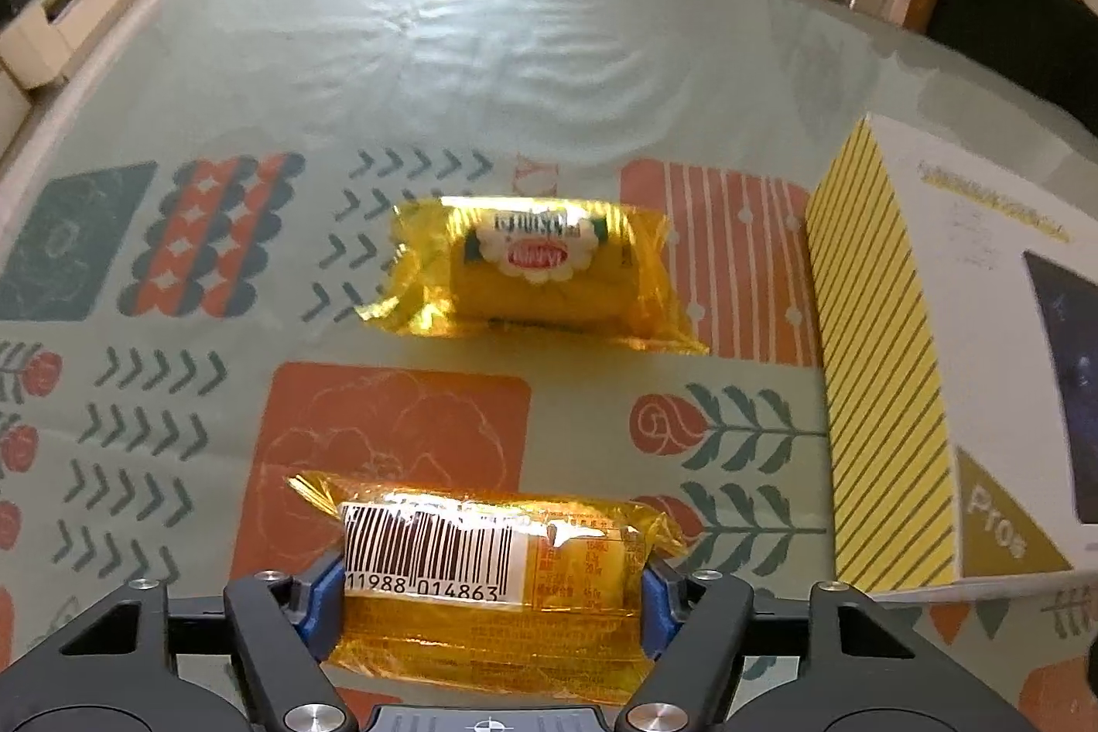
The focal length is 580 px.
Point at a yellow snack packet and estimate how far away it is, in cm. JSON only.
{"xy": [488, 603], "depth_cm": 11.8}
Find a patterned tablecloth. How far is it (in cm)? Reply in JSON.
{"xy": [109, 258], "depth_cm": 24.3}
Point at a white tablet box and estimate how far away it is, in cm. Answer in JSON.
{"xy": [960, 320], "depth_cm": 14.1}
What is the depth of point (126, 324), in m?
0.230
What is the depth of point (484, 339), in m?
0.221
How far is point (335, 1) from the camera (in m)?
0.305
